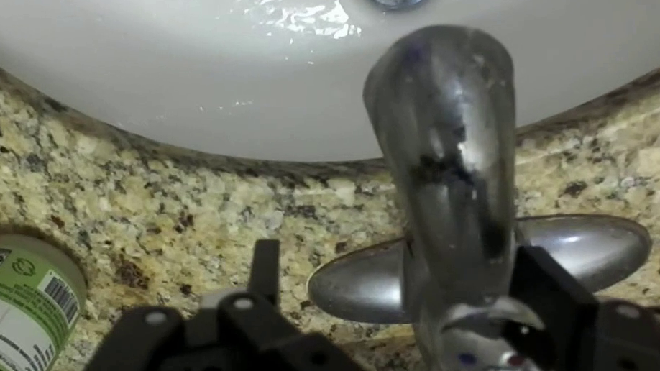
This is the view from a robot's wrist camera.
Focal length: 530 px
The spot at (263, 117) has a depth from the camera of 24.5 centimetres.
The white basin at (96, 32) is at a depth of 23.3 centimetres.
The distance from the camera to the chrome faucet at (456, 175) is 13.5 centimetres.
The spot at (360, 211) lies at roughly 25.5 centimetres from the camera.
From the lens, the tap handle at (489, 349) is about 15.6 centimetres away.
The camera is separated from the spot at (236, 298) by 12.2 centimetres.
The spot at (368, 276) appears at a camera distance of 26.6 centimetres.
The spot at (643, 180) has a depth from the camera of 23.0 centimetres.
